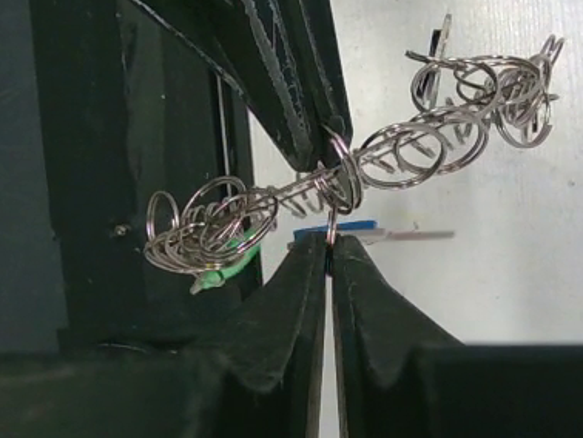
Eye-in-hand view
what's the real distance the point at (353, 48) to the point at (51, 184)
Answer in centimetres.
24.4 centimetres

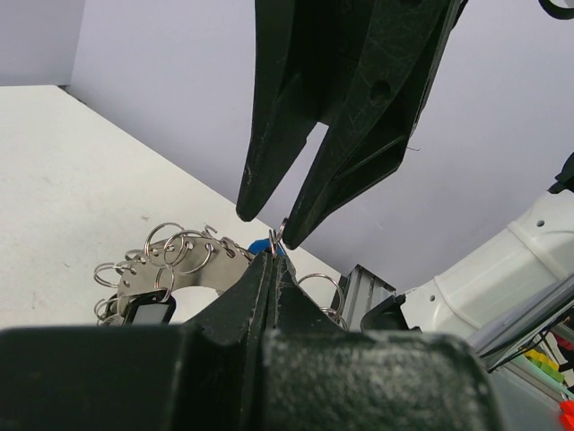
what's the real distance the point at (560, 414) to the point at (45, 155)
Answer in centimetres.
100.5 centimetres

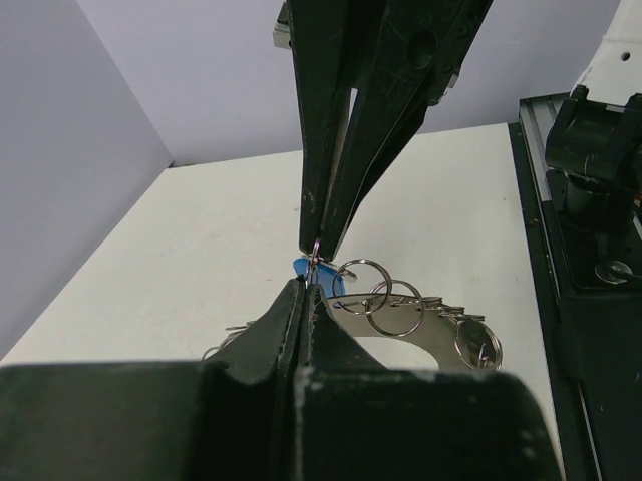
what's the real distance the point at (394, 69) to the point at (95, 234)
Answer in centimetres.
75.4 centimetres

